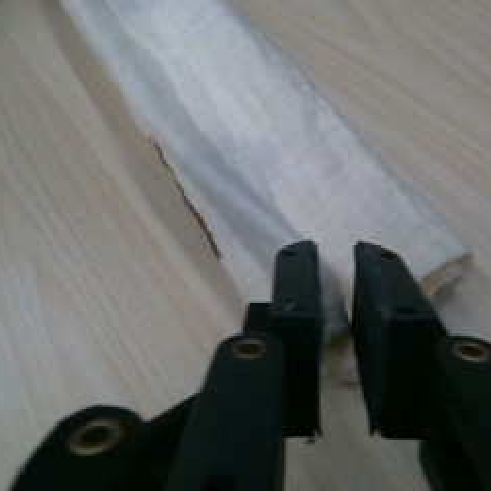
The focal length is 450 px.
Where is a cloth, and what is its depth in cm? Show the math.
Pixel: (266, 134)
Opposite edges: (192, 205), (314, 89)
Apparent span = √((314 − 192)² + (205 − 89)²) = 168 px
Physical span ≈ 6.0 cm
Distance from the camera = focal length × physical span / apparent span = 450 × 6.0 / 168 = 16.1 cm
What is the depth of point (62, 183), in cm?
17.7
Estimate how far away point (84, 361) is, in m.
0.141
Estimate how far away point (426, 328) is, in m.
0.071
